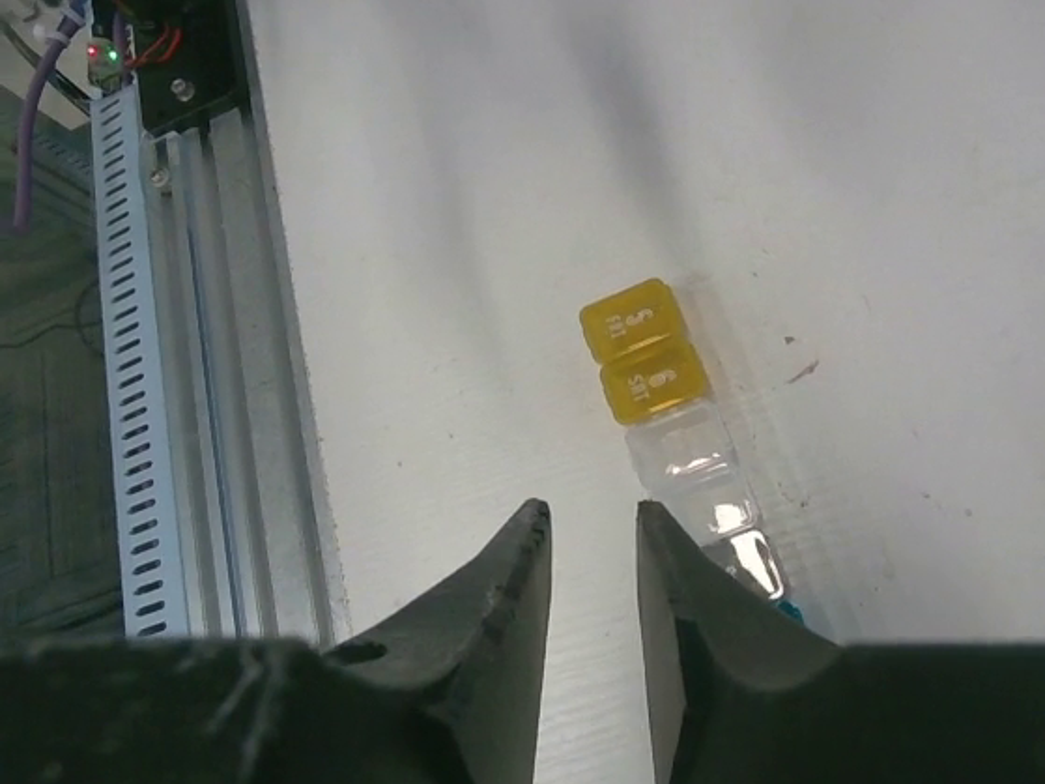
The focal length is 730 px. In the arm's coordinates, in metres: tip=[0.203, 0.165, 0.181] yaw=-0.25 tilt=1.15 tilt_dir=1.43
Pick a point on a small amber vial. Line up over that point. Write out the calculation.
Small amber vial: at (632, 319)
Where the gripper would land: (695, 572)
Offset right in the picture ≈ -0.021 m
Offset up in the picture ≈ 0.106 m
Picture right, in the arm's axes = (cos(yaw), sin(yaw)) = (cos(-0.25), sin(-0.25)) = (0.969, -0.247)
Picture up, in the arm's axes = (-sin(yaw), cos(yaw)) = (0.247, 0.969)
Move = offset right × picture right + offset up × picture up = -0.021 × (0.969, -0.247) + 0.106 × (0.247, 0.969) = (0.006, 0.108) m
New position = tip + move = (0.203, 0.165) + (0.006, 0.108) = (0.209, 0.273) m
Distance to move = √(0.006² + 0.108²) = 0.108 m
Lined up before the move (within 0.02 m)? 0.108 ≥ 0.02, so no
